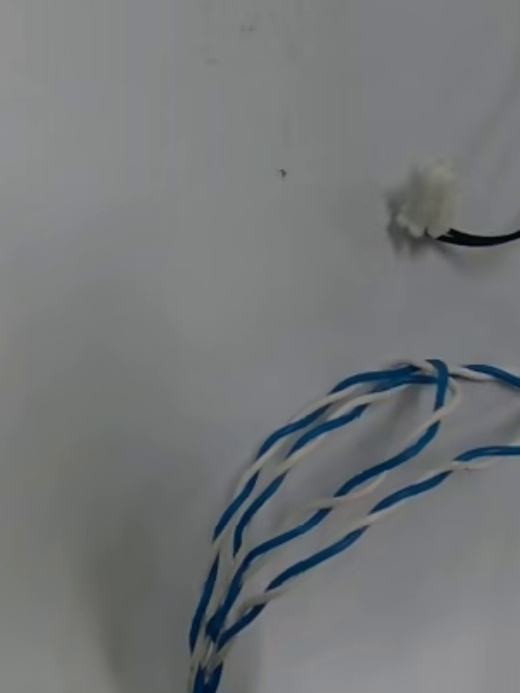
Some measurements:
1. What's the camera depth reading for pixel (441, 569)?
The depth is 4.1 inches.
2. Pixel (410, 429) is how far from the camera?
Roughly 3.9 inches.
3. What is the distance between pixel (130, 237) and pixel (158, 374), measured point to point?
0.7 inches
